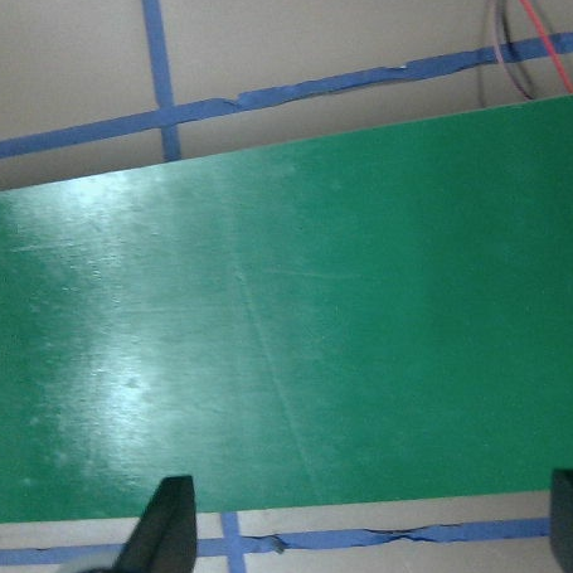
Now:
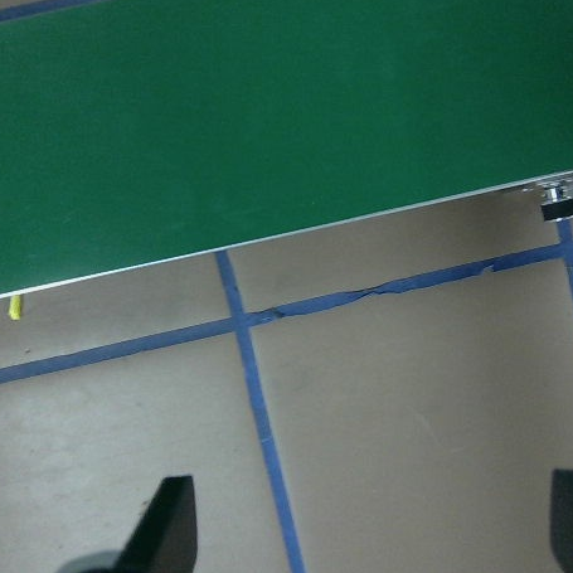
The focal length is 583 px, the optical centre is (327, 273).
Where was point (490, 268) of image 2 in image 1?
hidden
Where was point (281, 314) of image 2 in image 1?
[284, 544]
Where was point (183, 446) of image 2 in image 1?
out of view
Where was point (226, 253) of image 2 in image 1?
hidden
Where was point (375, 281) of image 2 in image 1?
[409, 522]
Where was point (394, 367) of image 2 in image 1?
out of view
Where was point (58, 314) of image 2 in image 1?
hidden
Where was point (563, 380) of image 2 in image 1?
out of view
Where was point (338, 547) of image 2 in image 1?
out of view
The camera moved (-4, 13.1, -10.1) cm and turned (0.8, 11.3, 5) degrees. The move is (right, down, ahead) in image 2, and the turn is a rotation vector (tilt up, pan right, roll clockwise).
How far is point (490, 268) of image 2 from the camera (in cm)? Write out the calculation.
Match in image 1: hidden, so can't triangulate
Depth by eye ≈ 41.7 cm
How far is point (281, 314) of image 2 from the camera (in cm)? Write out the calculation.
Match in image 1: (284, 544)
Lens distortion: small
Without the rotation = (284, 544) rotated by (-0.8, -11.3, -5) degrees = (190, 571)
Shift in y = 571 − 314 = 257 px
Pixels from centre = 571 − 273 = 298 px
Depth = (focal length × move down − pixels from centre × move ahead) / shift = (583 × 13.1 − 298 × (-10.1)) / 257 = (7637.3 − (-3009.8)) / 257 = 10647.1 / 257 = 41.4 cm
